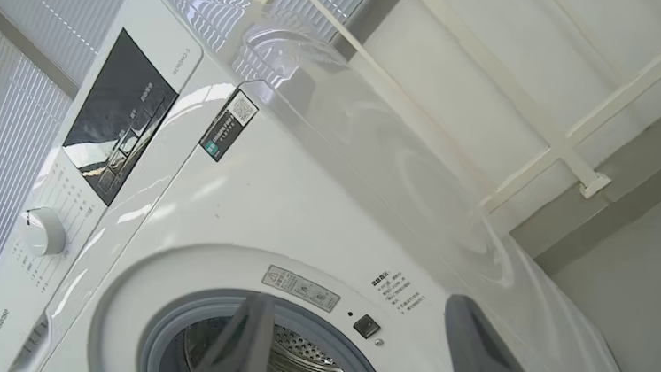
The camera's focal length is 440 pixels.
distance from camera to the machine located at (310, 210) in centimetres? Approx. 37.7 centimetres
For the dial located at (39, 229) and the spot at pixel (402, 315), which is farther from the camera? The dial located at (39, 229)
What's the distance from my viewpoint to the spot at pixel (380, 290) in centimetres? Approx. 38.4 centimetres
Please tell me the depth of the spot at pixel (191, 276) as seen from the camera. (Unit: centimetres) Approx. 45.1 centimetres
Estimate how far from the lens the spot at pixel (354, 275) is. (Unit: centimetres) Approx. 38.6 centimetres
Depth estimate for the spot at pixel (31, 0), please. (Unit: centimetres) Approx. 129.2 centimetres
